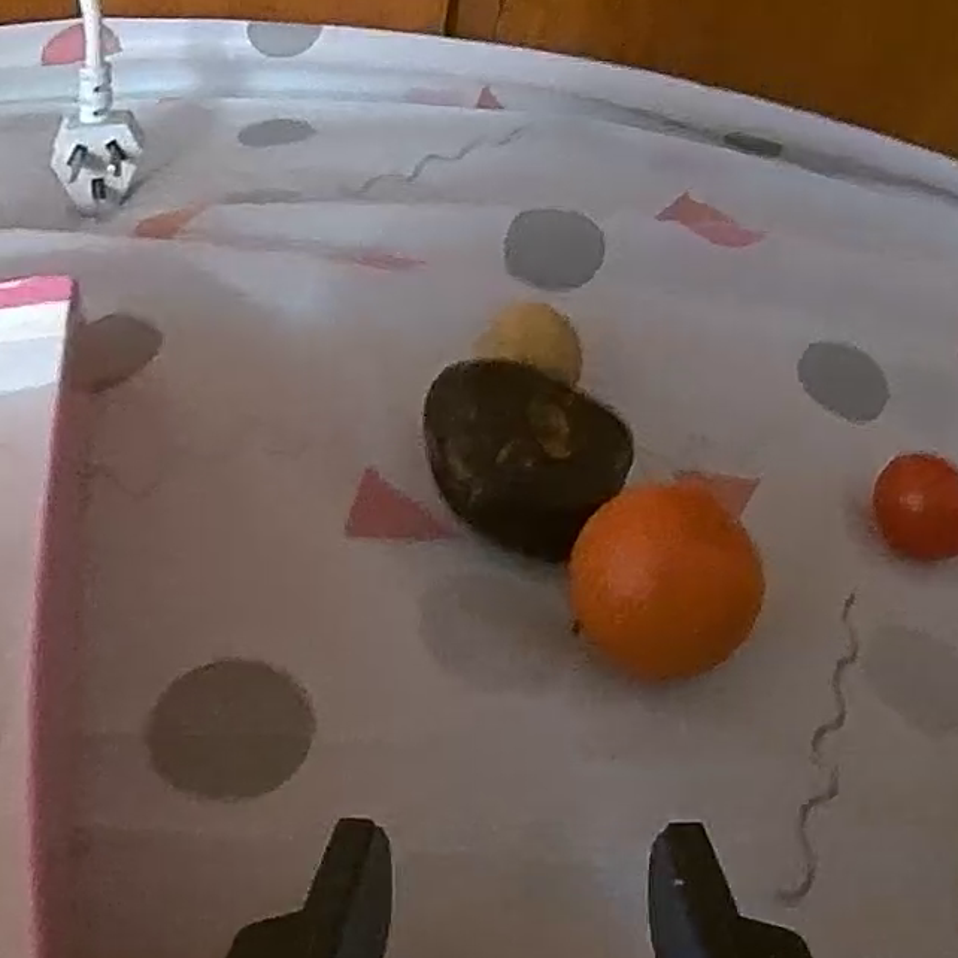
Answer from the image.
Does the orange at x=667, y=576 measure wider than 0.09 m across? Answer: No
What distance separates the orange at x=667, y=576 from the camera? Answer: Approximately 0.170 m.
